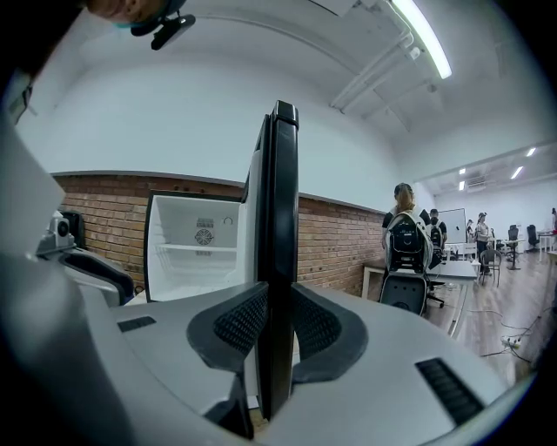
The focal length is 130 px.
Taking depth into account, point (300,185) and point (264,187) are 0.98 m apart.
Point (365,219) has a depth from the camera of 1.52 m.
Comparing how far point (351,115) and point (171,199) are from the camera, the nearer is point (171,199).
For point (264,187) versus point (356,239), the deeper object is point (356,239).
From where the picture was taken, point (300,185) is about 1.04 m away.
The camera is separated from point (352,149) by 1.40 m.
